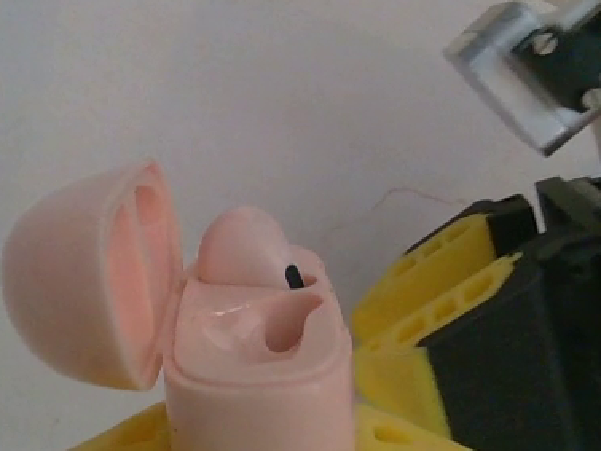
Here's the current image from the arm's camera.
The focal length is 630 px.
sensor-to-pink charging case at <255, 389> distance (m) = 0.058
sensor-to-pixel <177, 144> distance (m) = 0.275
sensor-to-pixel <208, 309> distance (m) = 0.074
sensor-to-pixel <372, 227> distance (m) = 0.306
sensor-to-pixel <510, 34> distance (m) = 0.168
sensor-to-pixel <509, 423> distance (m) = 0.176
